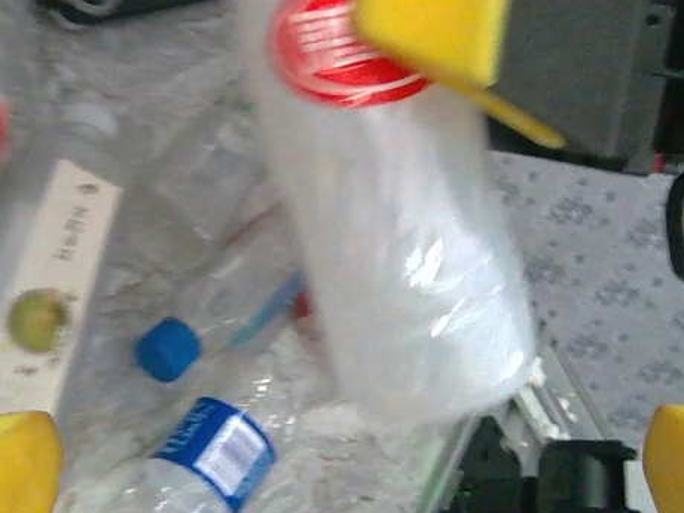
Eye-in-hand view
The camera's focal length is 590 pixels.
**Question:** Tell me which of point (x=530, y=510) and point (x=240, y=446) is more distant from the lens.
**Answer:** point (x=530, y=510)

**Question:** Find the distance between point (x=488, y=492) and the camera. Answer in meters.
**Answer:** 0.487 m

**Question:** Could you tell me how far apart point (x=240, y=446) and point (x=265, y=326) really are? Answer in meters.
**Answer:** 0.123 m

